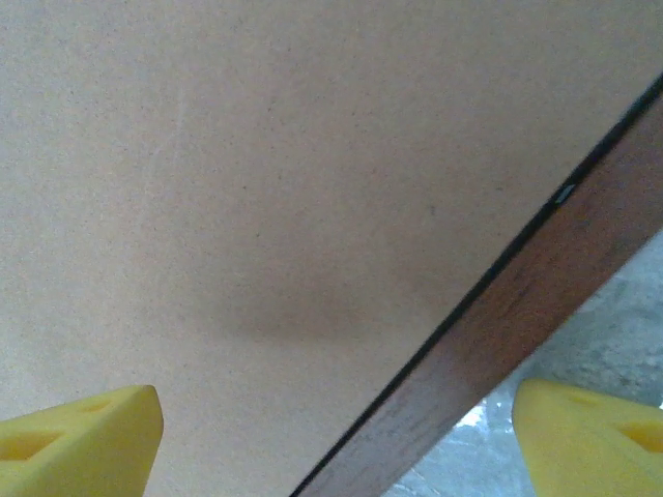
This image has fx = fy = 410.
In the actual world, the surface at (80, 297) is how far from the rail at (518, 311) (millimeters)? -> 145 mm
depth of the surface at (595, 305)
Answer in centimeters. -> 8.7 cm
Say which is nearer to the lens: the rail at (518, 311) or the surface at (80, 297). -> The rail at (518, 311)
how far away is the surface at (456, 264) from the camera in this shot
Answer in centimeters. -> 9.6 cm
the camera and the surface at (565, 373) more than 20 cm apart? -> No
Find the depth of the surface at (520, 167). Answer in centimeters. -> 8.7 cm
